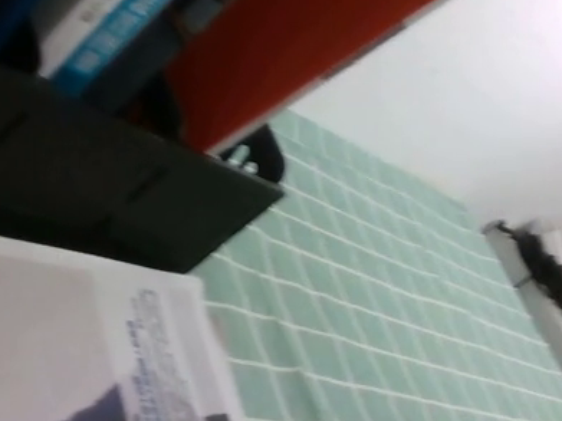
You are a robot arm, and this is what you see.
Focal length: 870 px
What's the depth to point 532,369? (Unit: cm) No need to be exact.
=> Close to 98 cm.
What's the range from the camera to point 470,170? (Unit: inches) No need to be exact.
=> The camera is 46 in from point 470,170.
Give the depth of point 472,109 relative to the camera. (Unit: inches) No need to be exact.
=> Approximately 41 in.
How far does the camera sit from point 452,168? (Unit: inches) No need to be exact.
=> The depth is 45 in.
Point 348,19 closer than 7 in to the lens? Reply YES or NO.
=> NO.
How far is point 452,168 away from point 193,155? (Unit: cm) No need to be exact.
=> roughly 78 cm
